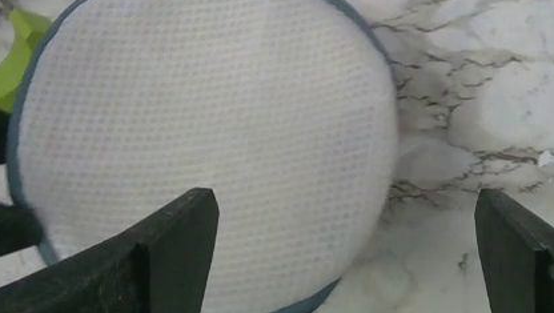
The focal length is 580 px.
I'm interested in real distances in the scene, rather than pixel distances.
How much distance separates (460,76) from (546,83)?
4.3 centimetres

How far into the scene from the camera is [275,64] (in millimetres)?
250

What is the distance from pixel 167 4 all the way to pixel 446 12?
139mm

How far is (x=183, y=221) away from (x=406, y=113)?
196 mm

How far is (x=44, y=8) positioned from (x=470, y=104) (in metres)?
0.30

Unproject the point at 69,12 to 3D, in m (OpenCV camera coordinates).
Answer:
(-0.083, -0.059, 0.247)

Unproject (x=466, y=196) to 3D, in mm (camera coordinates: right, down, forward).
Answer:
(96, 20, 282)

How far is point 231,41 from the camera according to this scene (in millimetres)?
253

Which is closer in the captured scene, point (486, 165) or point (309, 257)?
point (309, 257)

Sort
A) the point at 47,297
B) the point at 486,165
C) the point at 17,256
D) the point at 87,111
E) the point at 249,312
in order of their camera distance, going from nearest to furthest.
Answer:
the point at 47,297 < the point at 249,312 < the point at 87,111 < the point at 486,165 < the point at 17,256

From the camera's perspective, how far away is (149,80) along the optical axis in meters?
0.25

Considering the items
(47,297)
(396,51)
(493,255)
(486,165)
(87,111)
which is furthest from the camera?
(396,51)

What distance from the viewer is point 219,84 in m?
0.25

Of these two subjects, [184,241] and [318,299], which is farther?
[318,299]

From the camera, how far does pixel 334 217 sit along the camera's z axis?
231mm

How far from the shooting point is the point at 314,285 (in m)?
0.23

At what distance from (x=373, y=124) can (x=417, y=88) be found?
7.0cm

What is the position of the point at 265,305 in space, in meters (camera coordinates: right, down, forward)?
(-0.003, 0.056, 0.222)

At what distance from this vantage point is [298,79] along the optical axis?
0.25m

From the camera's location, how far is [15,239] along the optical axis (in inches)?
8.95

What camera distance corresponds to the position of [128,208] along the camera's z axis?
239 millimetres

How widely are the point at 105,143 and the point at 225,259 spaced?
67 millimetres

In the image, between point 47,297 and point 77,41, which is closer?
point 47,297
